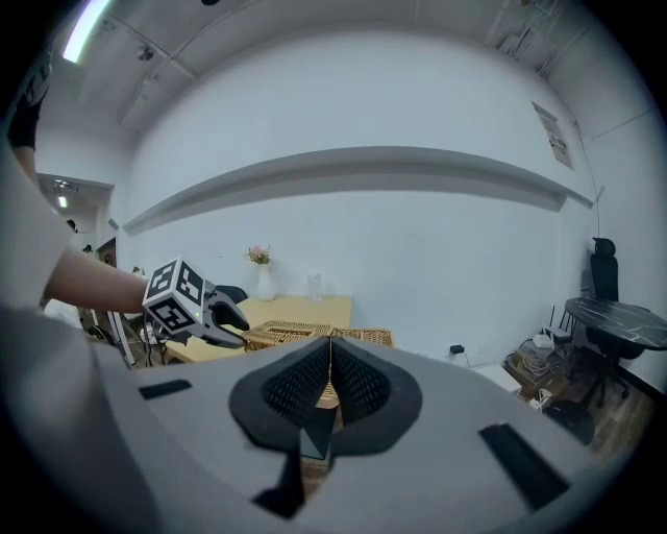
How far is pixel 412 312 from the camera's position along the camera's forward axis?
2.604 ft

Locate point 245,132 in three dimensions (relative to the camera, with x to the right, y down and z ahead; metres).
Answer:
(-0.522, -0.763, 0.700)

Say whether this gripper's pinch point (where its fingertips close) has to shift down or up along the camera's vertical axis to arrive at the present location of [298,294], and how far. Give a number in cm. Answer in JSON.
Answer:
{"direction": "down", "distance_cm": 13.6}

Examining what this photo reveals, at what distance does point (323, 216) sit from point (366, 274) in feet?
1.27

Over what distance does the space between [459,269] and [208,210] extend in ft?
5.56

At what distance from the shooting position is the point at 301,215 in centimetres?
85.0

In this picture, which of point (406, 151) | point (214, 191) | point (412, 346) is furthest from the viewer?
point (214, 191)

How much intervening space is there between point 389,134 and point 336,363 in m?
0.86

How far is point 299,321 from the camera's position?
585 millimetres

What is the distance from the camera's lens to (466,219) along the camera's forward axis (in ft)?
2.30

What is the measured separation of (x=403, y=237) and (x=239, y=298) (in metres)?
1.02

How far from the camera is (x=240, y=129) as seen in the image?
70.4 cm

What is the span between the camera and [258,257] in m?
0.76

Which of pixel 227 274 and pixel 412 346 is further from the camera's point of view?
pixel 227 274

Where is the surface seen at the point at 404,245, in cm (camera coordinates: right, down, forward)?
(36.9, -8.6, 77.5)

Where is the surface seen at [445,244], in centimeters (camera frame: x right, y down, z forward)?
(59.6, -9.4, 73.6)

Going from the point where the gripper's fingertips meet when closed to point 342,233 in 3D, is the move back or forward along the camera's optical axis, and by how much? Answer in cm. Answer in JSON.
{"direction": "forward", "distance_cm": 71.6}

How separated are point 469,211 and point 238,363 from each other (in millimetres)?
1075

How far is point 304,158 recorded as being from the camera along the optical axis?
70.0 cm

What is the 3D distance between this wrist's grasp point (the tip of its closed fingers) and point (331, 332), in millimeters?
263

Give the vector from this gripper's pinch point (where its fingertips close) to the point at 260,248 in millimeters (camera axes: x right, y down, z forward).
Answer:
(-363, -120, 637)

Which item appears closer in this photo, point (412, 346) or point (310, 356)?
point (310, 356)

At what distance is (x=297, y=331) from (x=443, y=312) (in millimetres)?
825

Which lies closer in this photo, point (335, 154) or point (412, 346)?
point (335, 154)

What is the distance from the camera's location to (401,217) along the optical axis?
76.5 centimetres

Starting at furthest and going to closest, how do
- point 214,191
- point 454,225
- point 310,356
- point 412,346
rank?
point 214,191 → point 412,346 → point 454,225 → point 310,356

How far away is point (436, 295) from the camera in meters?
0.76
